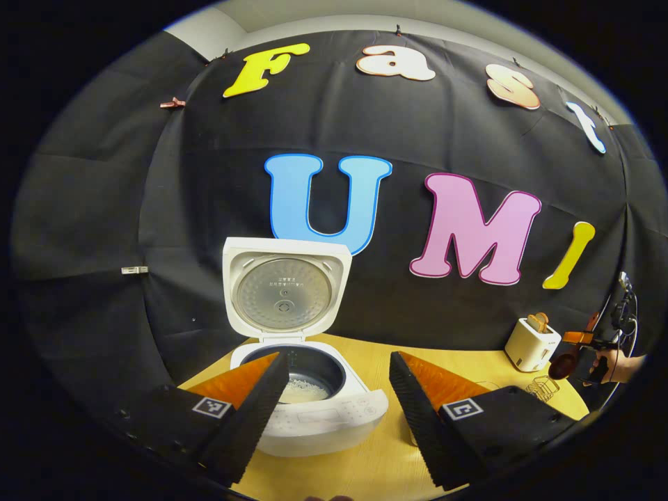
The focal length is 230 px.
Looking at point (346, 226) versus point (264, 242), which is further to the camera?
point (346, 226)

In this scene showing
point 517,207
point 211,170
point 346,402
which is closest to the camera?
point 346,402

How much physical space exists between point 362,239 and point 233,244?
33.2 centimetres

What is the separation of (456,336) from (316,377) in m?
0.486

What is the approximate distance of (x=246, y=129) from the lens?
21.62 inches

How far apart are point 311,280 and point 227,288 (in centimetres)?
16.5

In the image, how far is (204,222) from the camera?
0.647 meters

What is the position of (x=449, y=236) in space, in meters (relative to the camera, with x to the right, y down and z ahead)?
(0.301, -0.044, 0.523)

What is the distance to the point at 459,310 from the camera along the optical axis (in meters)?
0.585

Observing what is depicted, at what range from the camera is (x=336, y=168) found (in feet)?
1.768

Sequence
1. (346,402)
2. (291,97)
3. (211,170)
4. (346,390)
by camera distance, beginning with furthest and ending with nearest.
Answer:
(211,170) > (291,97) > (346,390) > (346,402)

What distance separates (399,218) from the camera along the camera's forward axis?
54.3cm

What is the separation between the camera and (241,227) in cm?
62.9

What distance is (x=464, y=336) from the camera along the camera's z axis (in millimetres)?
610

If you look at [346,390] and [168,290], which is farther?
[168,290]

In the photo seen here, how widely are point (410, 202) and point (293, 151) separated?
13.76 inches

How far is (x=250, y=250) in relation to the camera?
36.0 cm

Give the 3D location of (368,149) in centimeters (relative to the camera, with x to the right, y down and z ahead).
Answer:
(8.6, -29.2, 51.0)

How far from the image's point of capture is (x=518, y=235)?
466mm

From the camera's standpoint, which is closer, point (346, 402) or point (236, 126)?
point (346, 402)

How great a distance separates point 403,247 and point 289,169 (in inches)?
15.21

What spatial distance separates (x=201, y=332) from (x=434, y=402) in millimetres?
907

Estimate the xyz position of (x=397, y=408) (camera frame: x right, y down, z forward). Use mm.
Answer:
(150, 431, 389)
